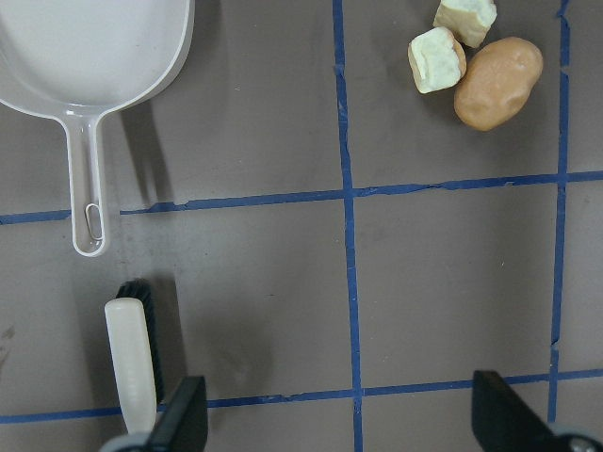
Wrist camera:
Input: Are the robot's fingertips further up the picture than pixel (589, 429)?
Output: yep
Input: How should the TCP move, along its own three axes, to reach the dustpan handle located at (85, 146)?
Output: left 21.6 centimeters; up 10.4 centimeters; forward 25.9 centimeters
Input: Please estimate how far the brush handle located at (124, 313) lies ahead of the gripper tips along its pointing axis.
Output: ~27.6 centimeters
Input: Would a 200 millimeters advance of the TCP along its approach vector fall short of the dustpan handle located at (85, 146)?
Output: yep
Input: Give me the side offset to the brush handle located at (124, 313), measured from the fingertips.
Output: left 19.3 centimeters
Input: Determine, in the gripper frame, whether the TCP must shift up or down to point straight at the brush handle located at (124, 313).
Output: down
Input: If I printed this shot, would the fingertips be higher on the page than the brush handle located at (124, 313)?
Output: nope
